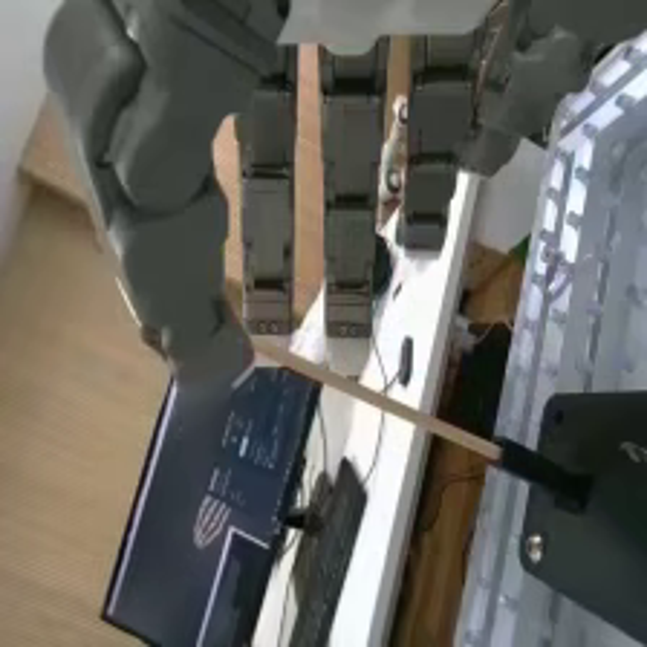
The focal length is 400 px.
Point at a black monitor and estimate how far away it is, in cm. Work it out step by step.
Pixel: (218, 483)
Edges: (139, 484), (280, 525)
Apparent span = √((280 - 139)² + (525 - 484)²) = 147 px
Actual span ≈ 31.7 cm
Depth = focal length · actual span / apparent span = 400 · 31.7 / 147 = 86.3 cm
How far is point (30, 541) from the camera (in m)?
2.238
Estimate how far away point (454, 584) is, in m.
1.471
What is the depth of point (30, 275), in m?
2.372
